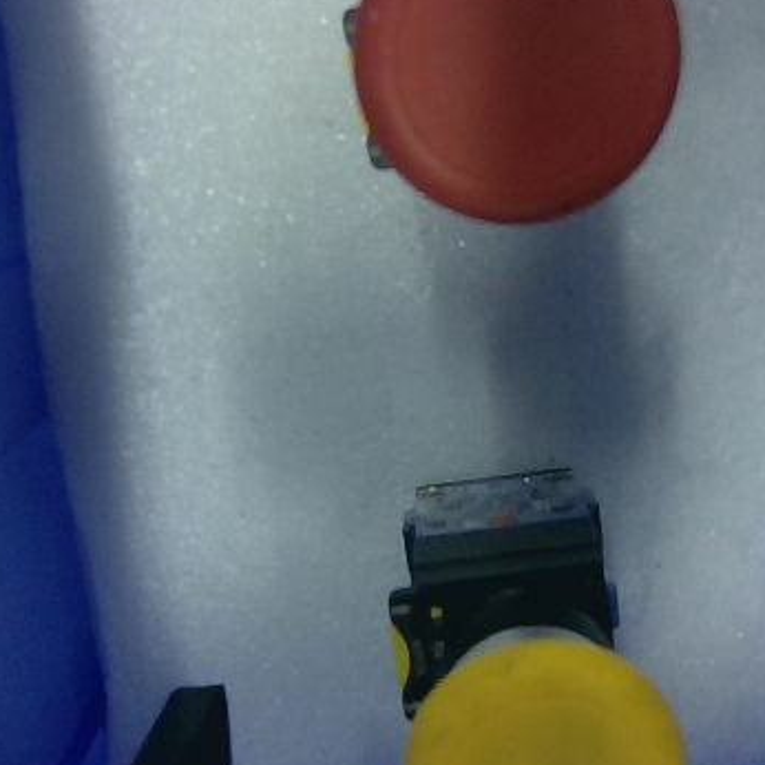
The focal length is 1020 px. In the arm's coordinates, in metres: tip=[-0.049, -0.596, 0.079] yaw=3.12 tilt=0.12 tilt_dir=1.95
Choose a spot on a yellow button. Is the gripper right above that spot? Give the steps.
Yellow button: at (547, 759)
Spot straight below the gripper: (533, 709)
Gap right in the picture ≈ -0.001 m
Gap up in the picture ≈ 0.007 m (measured parallel to the ground, though from here the point appears below the landing spot)
Picture right, in the arm's axes = (cos(yaw), sin(yaw)) = (cos(3.12), sin(3.12)) = (-1.000, 0.022)
Picture up, in the arm's axes = (-sin(yaw), cos(yaw)) = (-0.022, -1.000)
Move = gap right × picture right + gap up × picture up = -0.001 × (-1.000, 0.022) + 0.007 × (-0.022, -1.000) = (0.001, -0.007) m
Target = tip + move = (-0.049, -0.596) + (0.001, -0.007) = (-0.048, -0.603) m
Distance to move = √(0.001² + (-0.007)²) = 0.007 m
Lined up (within 0.02 m)? 0.007 < 0.02, so yes
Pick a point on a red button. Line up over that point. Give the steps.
Red button: at (514, 51)
Spot straight below the gripper: (533, 709)
Gap right in the picture ≈ -0.006 m
Gap up in the picture ≈ 0.098 m
Picture right, in the arm's axes = (cos(yaw), sin(yaw)) = (cos(3.12), sin(3.12)) = (-1.000, 0.022)
Picture up, in the arm's axes = (-sin(yaw), cos(yaw)) = (-0.022, -1.000)
Move = gap right × picture right + gap up × picture up = -0.006 × (-1.000, 0.022) + 0.098 × (-0.022, -1.000) = (0.004, -0.098) m
Target = tip + move = (-0.049, -0.596) + (0.004, -0.098) = (-0.045, -0.694) m
Distance to move = √(0.004² + (-0.098)²) = 0.098 m
Already lined up (within 0.02 m)? 0.098 ≥ 0.02, so no
